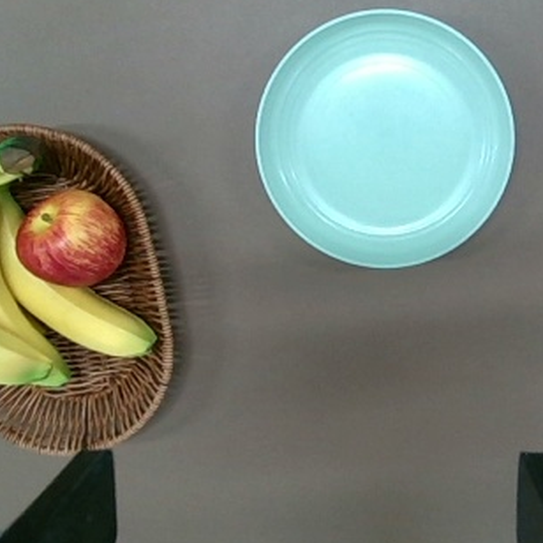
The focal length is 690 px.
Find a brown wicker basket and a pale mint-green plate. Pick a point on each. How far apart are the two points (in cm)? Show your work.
Brown wicker basket: pixel (115, 394), depth: about 58.4 cm
Pale mint-green plate: pixel (385, 113), depth: about 53.8 cm
Difference in the image plane: about 32.8 cm
Depth difference = 58.4 - 53.8 = 4.6 cm
Total distance = sqrt(difference in the image plane^2 + depth difference^2) = sqrt(32.8^2 + 4.6^2) = 33.1 cm
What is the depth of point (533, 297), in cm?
56.0
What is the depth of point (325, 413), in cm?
58.9
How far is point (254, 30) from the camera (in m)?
0.539
